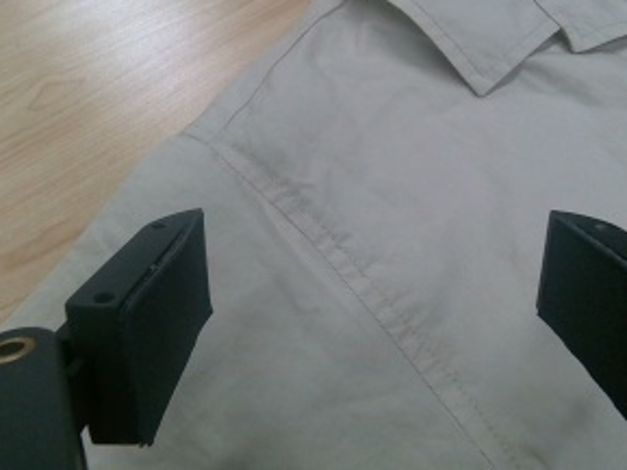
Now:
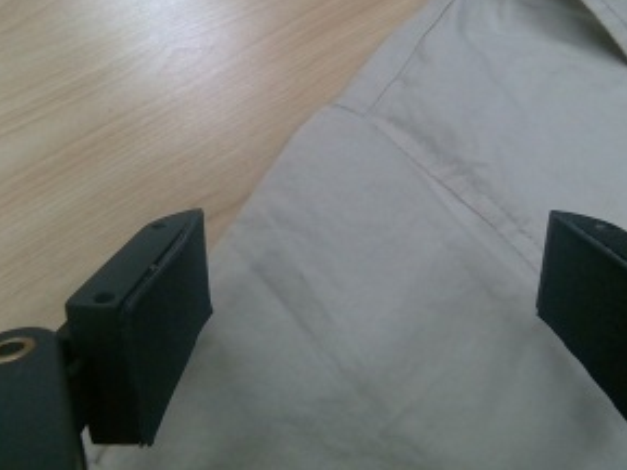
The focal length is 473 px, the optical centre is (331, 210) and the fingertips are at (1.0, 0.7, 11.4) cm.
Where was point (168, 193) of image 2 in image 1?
[21, 222]
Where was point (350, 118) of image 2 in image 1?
[194, 145]
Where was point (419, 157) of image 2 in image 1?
[255, 180]
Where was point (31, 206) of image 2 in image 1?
out of view
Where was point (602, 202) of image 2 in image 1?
[420, 217]
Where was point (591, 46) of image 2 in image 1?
[436, 68]
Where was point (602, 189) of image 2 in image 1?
[422, 204]
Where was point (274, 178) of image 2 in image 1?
[113, 206]
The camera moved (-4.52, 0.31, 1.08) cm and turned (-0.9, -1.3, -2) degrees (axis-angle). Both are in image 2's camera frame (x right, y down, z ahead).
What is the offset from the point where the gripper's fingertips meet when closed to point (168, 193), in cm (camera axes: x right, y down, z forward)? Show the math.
Match in image 1: (21, 222)
Lens distortion: small
Without the rotation = (21, 222) rotated by (0.9, 1.3, 2) degrees = (36, 204)
Parallax in x = 36 - 168 = -132 px
Pixels from centre = 36 - 331 = -295 px
Depth = (focal length · move right - pixels from centre · move ahead) / parallax = (473 · (-4.52) - (-295) · 1.08) / (-132) = (-2137.96 - (-318.6)) / (-132) = -1819.36 / (-132) = 13.8 cm
Right of the camera = (x - centre x) · depth / focal length = (168 - 331) · 13.8 / 473 = -4.8 cm
Down from the camera = (y - centre y) · depth / focal length = (193 - 210) · 13.8 / 473 = -0.5 cm
Offset = (right, down, depth) - fingertips = (-4.8, -0.5, 13.8) - (1.0, 0.7, 11.4) = (-5.8, -1.2, 2.4) cm
Between the fingers? no
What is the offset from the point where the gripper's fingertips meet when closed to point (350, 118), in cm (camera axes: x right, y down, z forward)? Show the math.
Match in image 1: (194, 145)
Lens distortion: small
Without the rotation = (194, 145) rotated by (0.9, 1.3, 2) degrees = (208, 133)
Parallax in x = 208 - 350 = -142 px
Pixels from centre = 208 - 331 = -123 px
Depth = (focal length · move right - pixels from centre · move ahead) / parallax = (473 · (-4.52) - (-123) · 1.08) / (-142) = (-2137.96 - (-132.84)) / (-142) = -2005.12 / (-142) = 14.1 cm
Right of the camera = (x - centre x) · depth / focal length = (350 - 331) · 14.1 / 473 = 0.6 cm
Down from the camera = (y - centre y) · depth / focal length = (118 - 210) · 14.1 / 473 = -2.7 cm
Offset = (right, down, depth) - fingertips = (0.6, -2.7, 14.1) - (1.0, 0.7, 11.4) = (-0.4, -3.4, 2.7) cm
Between the fingers? no
